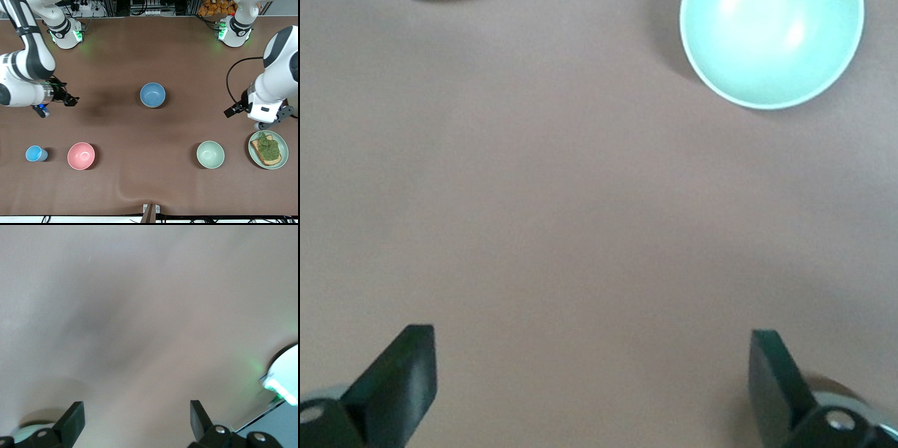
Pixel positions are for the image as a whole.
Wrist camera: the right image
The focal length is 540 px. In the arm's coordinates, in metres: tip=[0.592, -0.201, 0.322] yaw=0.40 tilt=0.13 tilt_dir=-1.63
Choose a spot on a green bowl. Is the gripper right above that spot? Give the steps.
Green bowl: pixel (770, 15)
Where the gripper would land: (636, 151)
Gap right in the picture ≈ 0.113 m
Gap up in the picture ≈ 0.116 m
Picture right, in the arm's axes = (cos(yaw), sin(yaw)) = (cos(0.40), sin(0.40)) = (0.921, 0.389)
Picture up, in the arm's axes = (-sin(yaw), cos(yaw)) = (-0.389, 0.921)
Move = gap right × picture right + gap up × picture up = 0.113 × (0.921, 0.389) + 0.116 × (-0.389, 0.921) = (0.059, 0.151) m
Goal = tip + move = (0.592, -0.201) + (0.059, 0.151) = (0.651, -0.050) m
Length of the move = √(0.059² + 0.151²) = 0.162 m
Lined up (within 0.02 m)? 0.162 ≥ 0.02, so no
